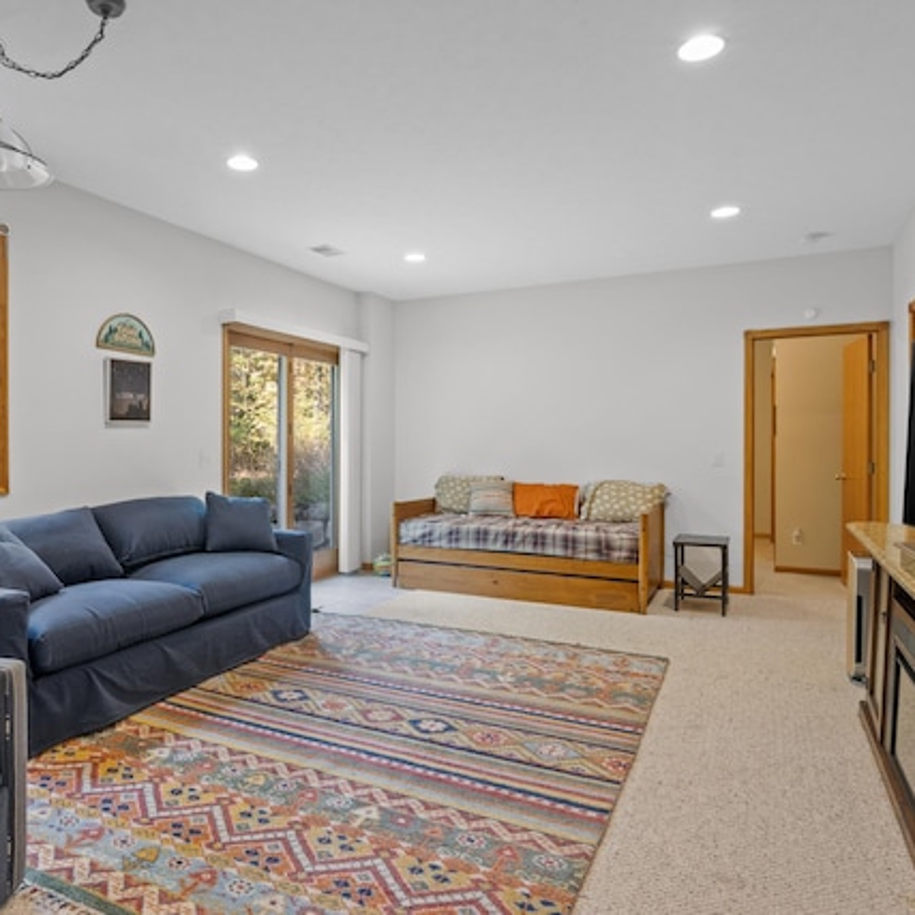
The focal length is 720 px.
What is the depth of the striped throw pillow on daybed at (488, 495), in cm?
618.4
